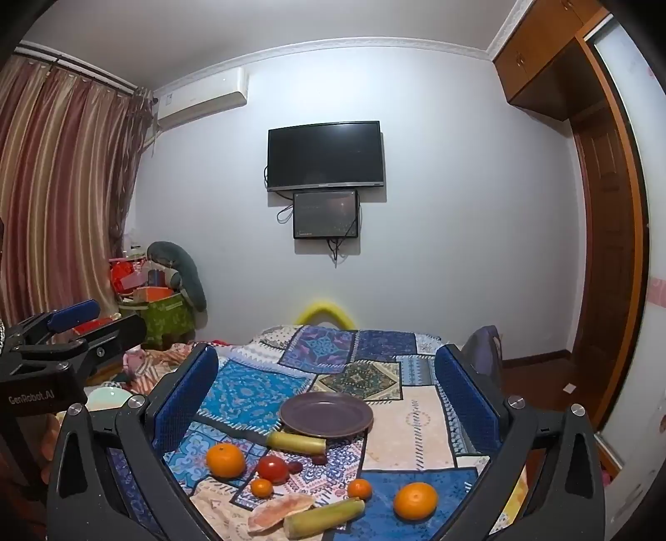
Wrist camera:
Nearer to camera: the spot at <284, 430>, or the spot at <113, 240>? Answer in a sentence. Checking the spot at <284, 430> against the spot at <113, 240>, the one with less depth is the spot at <284, 430>.
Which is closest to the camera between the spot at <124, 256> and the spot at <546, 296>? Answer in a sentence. Looking at the spot at <124, 256> and the spot at <546, 296>, what sits nearer the lens is the spot at <546, 296>.
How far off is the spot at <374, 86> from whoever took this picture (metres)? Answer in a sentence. The depth of the spot at <374, 86> is 1.41 m.
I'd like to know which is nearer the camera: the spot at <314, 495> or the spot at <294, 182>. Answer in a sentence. Of the spot at <314, 495> and the spot at <294, 182>, the shallower in depth is the spot at <314, 495>.
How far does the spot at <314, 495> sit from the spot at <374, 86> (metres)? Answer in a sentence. Going straight from the spot at <374, 86> to the spot at <314, 495> covers 2.02 m.
